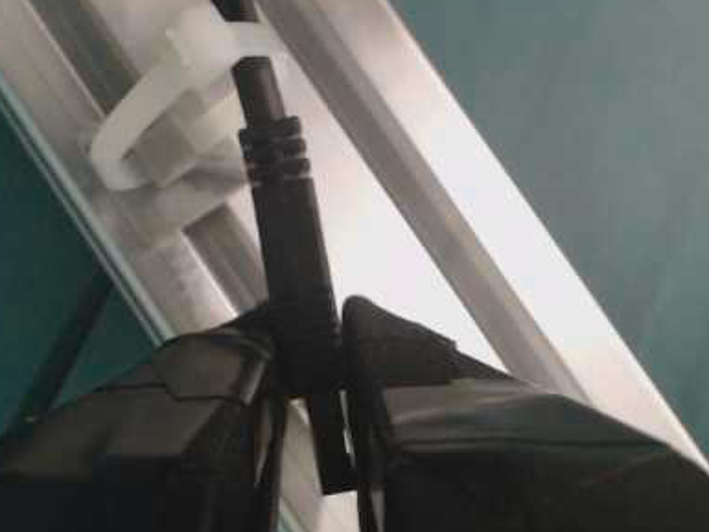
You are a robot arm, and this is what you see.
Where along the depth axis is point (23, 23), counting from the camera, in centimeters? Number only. 17.8
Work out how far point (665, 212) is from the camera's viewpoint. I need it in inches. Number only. 8.5
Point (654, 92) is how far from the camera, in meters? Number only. 0.221
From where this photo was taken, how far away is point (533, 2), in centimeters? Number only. 22.0
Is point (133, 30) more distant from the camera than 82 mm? yes
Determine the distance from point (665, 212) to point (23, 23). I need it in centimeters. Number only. 11.8
